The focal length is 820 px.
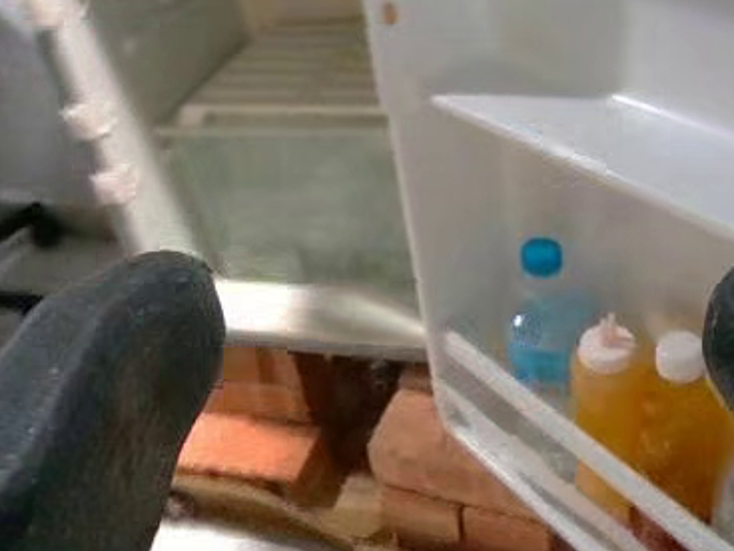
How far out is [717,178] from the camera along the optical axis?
39.5cm

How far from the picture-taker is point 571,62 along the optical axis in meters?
0.49

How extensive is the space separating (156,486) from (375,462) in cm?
79.3

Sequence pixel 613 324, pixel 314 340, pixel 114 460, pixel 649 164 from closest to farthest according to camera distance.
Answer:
pixel 114 460
pixel 649 164
pixel 613 324
pixel 314 340

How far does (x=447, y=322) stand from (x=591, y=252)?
0.507 ft

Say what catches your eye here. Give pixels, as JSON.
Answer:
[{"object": "blue-capped water bottle", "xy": [535, 334]}]

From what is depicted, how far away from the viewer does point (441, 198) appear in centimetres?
59.5

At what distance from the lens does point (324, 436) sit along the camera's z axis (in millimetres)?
1031

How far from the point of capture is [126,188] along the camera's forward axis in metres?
0.89

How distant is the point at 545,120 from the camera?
0.47m

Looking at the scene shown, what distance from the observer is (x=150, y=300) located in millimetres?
83

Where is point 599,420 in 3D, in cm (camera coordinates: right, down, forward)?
(15.7, 9.8, 54.6)

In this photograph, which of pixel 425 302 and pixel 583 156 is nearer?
pixel 583 156

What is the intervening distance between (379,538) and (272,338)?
25.6cm

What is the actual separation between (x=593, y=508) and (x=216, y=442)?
0.58 meters

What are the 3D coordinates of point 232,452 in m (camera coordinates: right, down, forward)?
(-0.166, 0.218, 1.025)

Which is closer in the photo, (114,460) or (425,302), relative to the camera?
(114,460)

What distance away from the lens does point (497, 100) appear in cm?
50.7
